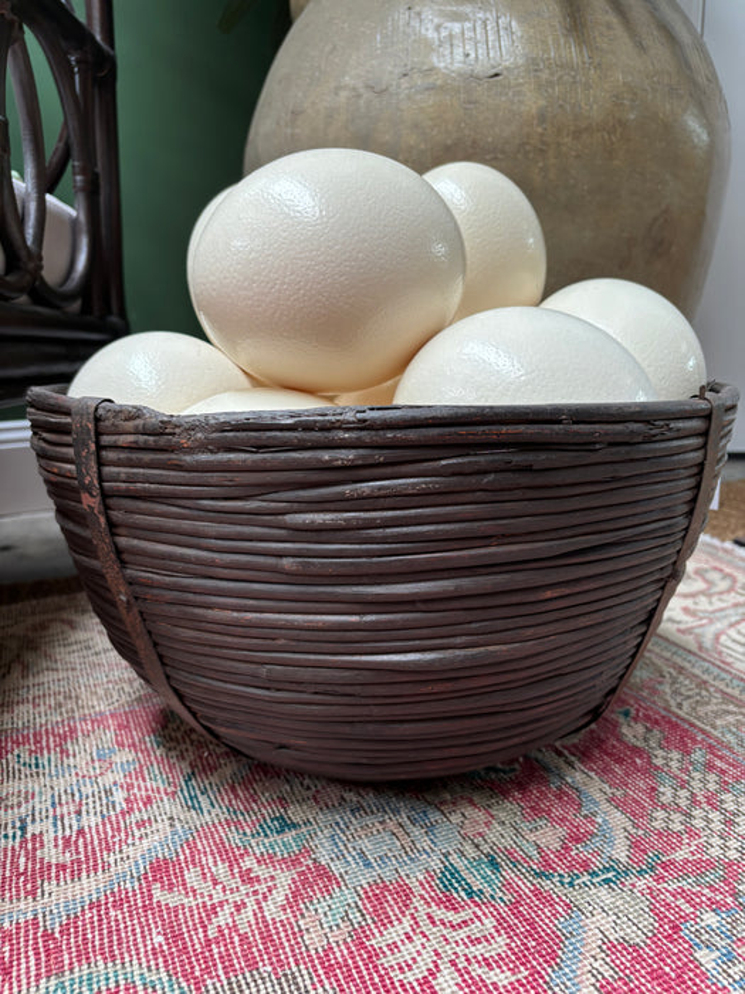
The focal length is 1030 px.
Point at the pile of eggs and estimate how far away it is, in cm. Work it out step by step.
Position in the image: (393, 303)
Endpoints: (95, 354), (683, 315)
Apparent size = √((683 − 95)² + (354 − 315)²) = 589 px
Real size ≈ 35.4 cm
Distance from the camera = focal length × real size ÷ apparent size = 1030 × 35.4 ÷ 589 = 61.9 cm
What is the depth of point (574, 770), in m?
0.654
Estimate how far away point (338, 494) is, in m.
0.514
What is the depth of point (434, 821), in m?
0.604
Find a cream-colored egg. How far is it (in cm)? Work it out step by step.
Position in the image: (327, 270)
Endpoints: (196, 301), (460, 239)
Apparent size = √((460 − 196)² + (301 − 239)²) = 271 px
Real size ≈ 16.1 cm
Distance from the camera = focal length × real size ÷ apparent size = 1030 × 16.1 ÷ 271 = 61.2 cm
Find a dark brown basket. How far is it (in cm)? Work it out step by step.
Position in the image: (381, 565)
Endpoints: (80, 565), (681, 565)
Apparent size = 681 − 80 = 601 px
Real size ≈ 32.2 cm
Distance from the camera = focal length × real size ÷ apparent size = 1030 × 32.2 ÷ 601 = 55.2 cm
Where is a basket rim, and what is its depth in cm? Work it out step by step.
Position in the image: (400, 415)
Endpoints: (31, 403), (735, 403)
Apparent size = 735 − 31 = 704 px
Real size ≈ 35.3 cm
Distance from the camera = focal length × real size ÷ apparent size = 1030 × 35.3 ÷ 704 = 51.6 cm
